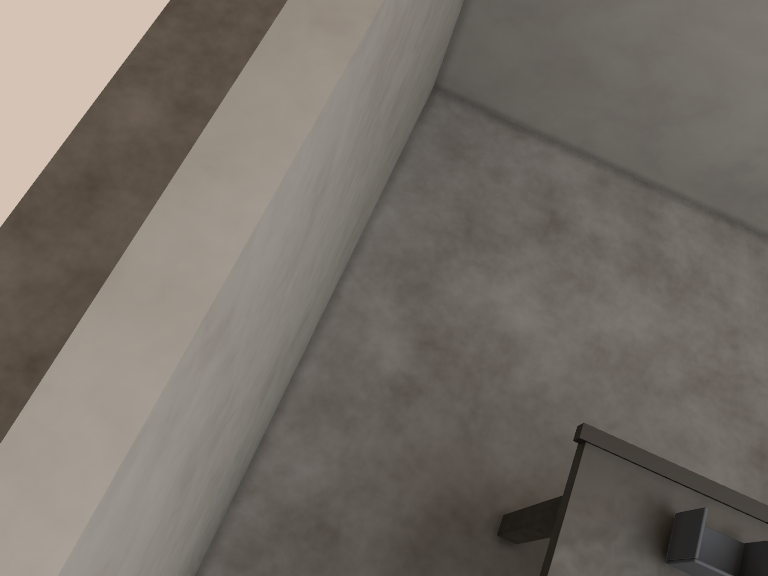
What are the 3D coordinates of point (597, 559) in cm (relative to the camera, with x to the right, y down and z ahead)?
(48.3, 61.4, 166.4)

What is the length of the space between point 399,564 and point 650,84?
72.57 inches

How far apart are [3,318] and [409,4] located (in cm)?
177.0

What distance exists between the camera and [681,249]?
2938 millimetres

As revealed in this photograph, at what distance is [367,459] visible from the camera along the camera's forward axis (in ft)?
7.920

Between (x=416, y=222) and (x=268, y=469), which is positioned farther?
(x=416, y=222)

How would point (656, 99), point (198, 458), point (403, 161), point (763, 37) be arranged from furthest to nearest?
point (403, 161) → point (656, 99) → point (763, 37) → point (198, 458)

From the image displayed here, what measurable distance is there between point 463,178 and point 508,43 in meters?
0.527

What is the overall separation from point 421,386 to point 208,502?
1001mm

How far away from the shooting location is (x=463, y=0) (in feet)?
8.481

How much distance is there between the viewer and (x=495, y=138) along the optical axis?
2998mm

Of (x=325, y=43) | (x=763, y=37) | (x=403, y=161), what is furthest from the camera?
(x=403, y=161)

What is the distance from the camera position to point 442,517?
2.382 m

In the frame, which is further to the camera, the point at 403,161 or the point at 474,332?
the point at 403,161

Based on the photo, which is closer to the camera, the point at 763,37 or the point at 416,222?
the point at 763,37

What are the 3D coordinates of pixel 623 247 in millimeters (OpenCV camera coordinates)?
(943, -159, 2897)

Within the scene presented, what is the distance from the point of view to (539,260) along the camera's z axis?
2.811 meters

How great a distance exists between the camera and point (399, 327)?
2611 millimetres

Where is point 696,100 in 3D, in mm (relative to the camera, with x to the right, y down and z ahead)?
(1096, -658, 2581)

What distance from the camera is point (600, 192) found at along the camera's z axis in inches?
117.34

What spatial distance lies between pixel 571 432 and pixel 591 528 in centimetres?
89.6

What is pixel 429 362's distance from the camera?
2.579 meters

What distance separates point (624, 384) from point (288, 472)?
124.3 centimetres
